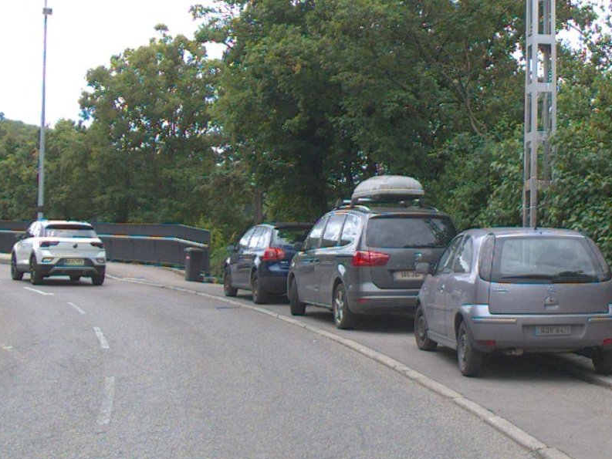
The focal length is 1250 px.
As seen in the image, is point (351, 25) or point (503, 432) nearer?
point (503, 432)

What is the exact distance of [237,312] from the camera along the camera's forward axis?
2198 centimetres

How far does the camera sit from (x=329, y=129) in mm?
27351

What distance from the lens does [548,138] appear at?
1682 centimetres

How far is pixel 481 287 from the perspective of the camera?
12.2 meters

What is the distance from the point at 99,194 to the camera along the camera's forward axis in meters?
53.2

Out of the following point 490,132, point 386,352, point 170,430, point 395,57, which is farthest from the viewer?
point 490,132

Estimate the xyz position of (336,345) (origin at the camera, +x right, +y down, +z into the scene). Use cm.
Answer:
(38, 140, 1578)

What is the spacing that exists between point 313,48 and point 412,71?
1.81 metres

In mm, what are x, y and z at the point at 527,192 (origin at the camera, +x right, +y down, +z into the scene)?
(3086, -494, 17218)

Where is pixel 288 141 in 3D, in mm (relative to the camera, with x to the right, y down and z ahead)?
(-403, -1925, 28745)

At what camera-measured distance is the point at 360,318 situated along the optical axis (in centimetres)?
1783

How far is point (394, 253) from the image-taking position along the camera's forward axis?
17.4m

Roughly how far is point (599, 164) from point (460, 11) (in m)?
6.04

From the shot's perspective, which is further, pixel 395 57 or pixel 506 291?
pixel 395 57

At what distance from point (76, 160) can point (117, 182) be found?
1951 mm

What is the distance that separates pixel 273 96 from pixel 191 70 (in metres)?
24.2

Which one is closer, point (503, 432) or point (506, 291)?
point (503, 432)

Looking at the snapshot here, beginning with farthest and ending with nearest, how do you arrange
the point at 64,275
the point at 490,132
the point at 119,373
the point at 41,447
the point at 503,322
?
the point at 64,275 → the point at 490,132 → the point at 119,373 → the point at 503,322 → the point at 41,447

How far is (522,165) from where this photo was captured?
57.9 feet

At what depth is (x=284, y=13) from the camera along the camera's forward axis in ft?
79.8

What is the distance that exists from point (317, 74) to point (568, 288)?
13748mm

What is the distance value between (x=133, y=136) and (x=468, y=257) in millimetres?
38946
